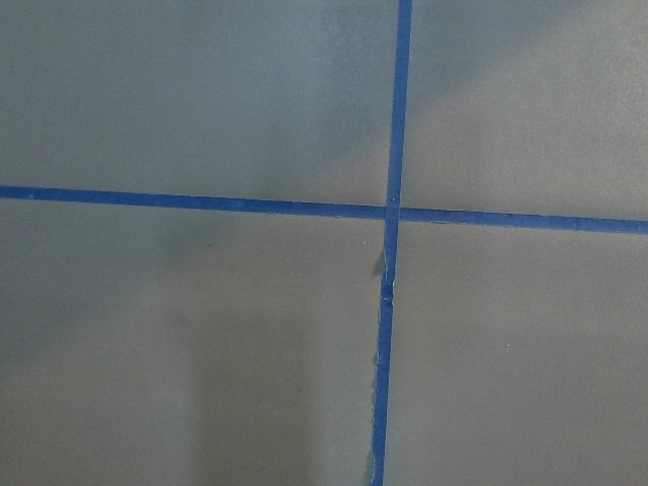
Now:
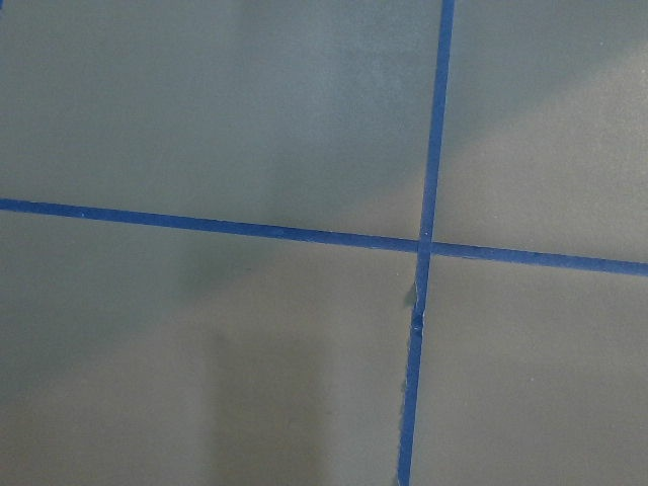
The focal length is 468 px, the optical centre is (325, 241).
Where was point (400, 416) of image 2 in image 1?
[373, 390]
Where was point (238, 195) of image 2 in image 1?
[194, 168]
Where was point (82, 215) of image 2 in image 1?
[32, 196]
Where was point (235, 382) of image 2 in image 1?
[201, 363]
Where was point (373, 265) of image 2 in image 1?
[339, 235]
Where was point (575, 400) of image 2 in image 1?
[553, 365]
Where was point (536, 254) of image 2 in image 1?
[509, 215]
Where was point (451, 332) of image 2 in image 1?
[422, 301]
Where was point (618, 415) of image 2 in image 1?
[598, 379]
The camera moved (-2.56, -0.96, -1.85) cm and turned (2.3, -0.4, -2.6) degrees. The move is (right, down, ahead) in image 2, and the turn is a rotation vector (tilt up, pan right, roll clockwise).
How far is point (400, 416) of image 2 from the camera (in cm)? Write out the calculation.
Match in image 1: (373, 390)
Lens distortion: small
Without the rotation = (373, 390) rotated by (-2.3, 0.4, 2.6) degrees = (370, 413)
Shift in x = 370 - 400 = -30 px
Pixels from centre = 370 - 325 = 45 px
Depth = (focal length · move right - pixels from centre · move ahead) / shift = (468 · (-2.56) - 45 · (-1.85)) / (-30) = (-1198.08 - (-83.25)) / (-30) = -1114.83 / (-30) = 37.2 cm
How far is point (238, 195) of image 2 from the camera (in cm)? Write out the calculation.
Match in image 1: (194, 168)
Lens distortion: small
Without the rotation = (194, 168) rotated by (-2.3, 0.4, 2.6) degrees = (201, 182)
Shift in x = 201 - 238 = -37 px
Pixels from centre = 201 - 325 = -124 px
Depth = (focal length · move right - pixels from centre · move ahead) / shift = (468 · (-2.56) - (-124) · (-1.85)) / (-37) = (-1198.08 - 229.4) / (-37) = -1427.48 / (-37) = 38.6 cm
